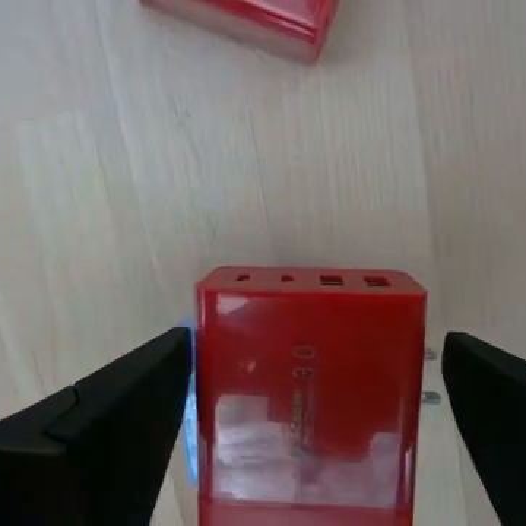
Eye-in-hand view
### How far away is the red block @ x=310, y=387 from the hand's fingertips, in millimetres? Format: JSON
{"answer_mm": 18}

